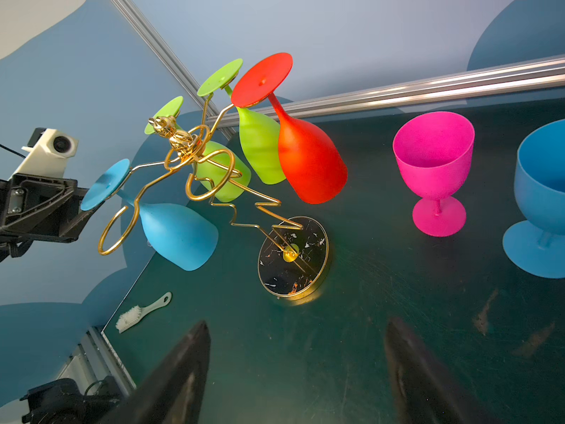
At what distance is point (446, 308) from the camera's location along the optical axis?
318 millimetres

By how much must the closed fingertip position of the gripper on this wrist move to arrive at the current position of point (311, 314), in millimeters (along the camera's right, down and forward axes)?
(47, 115, 314)

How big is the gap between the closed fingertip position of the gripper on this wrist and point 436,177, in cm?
25.1

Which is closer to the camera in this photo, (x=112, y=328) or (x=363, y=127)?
(x=363, y=127)

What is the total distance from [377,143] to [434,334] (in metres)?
0.365

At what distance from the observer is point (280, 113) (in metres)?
0.271

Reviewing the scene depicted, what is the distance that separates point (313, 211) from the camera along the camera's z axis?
52.3cm

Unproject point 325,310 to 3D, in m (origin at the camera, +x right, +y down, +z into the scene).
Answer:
(0.072, 0.150, 0.401)

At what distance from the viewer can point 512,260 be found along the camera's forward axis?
12.00 inches

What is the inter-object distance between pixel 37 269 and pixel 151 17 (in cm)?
69.4

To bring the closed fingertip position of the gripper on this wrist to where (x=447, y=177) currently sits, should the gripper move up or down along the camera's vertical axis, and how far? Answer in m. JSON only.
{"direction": "up", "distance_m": 0.080}

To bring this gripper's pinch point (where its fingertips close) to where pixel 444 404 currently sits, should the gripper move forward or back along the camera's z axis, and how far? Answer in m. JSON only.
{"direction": "back", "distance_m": 0.036}

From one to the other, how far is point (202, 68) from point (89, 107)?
323 mm

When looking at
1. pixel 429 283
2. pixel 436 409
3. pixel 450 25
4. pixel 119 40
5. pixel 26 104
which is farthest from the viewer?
pixel 119 40

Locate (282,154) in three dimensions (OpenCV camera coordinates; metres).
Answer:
(0.000, -0.070, 0.301)

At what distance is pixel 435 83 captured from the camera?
425mm

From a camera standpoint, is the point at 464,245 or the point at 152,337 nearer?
the point at 464,245

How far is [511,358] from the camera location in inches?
10.50

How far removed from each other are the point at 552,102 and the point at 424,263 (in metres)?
0.344

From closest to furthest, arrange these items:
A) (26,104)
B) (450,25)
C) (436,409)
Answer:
1. (436,409)
2. (450,25)
3. (26,104)

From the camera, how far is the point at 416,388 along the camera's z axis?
0.077 m

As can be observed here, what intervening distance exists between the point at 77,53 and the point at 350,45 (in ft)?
2.262

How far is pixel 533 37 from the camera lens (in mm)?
336

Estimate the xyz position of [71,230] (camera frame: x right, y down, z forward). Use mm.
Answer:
(-271, 21, 320)

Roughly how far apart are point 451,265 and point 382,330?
0.132 m

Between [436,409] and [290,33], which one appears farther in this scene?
[290,33]

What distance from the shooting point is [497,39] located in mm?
357
